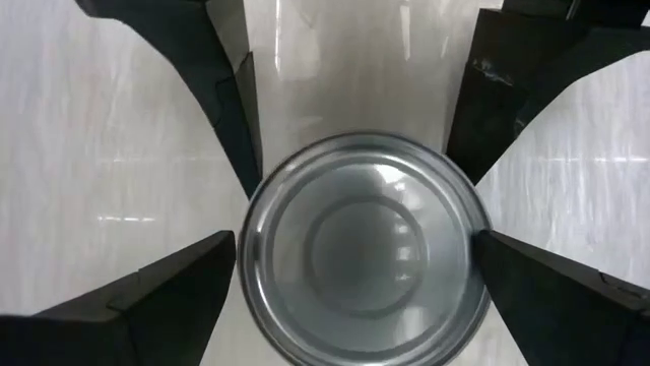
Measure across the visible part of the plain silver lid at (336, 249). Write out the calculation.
Real size ≈ 7.2 cm
Opposite edges: (239, 249), (469, 249)
Apparent size = 469 − 239 = 230 px
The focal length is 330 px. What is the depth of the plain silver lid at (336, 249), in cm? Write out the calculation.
Distance from the camera = focal length × real size / apparent size = 330 × 7.2 / 230 = 10.3 cm
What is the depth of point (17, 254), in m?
0.14
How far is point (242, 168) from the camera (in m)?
0.11
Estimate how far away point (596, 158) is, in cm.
13.8
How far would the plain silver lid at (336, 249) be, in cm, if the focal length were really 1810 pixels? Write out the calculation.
Distance from the camera = focal length × real size / apparent size = 1810 × 7.2 / 230 = 56.7 cm
